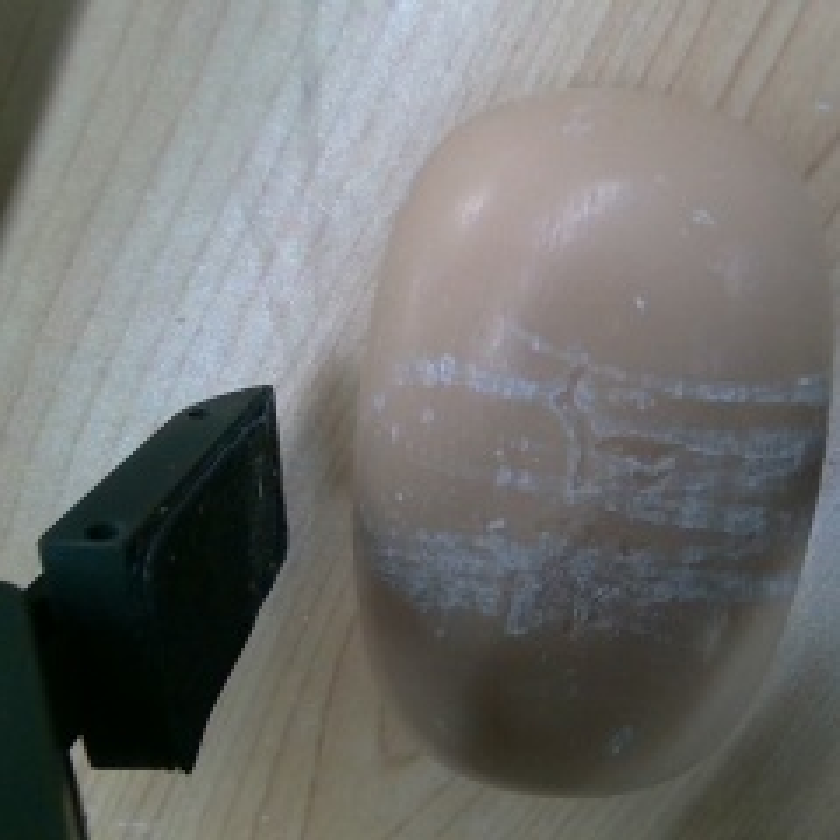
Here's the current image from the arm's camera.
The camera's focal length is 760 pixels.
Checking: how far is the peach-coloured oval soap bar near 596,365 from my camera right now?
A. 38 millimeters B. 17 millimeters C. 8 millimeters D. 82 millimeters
D
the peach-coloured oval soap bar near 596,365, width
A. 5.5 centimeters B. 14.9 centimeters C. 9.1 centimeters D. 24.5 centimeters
A
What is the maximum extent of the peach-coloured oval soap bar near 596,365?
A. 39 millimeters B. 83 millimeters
B
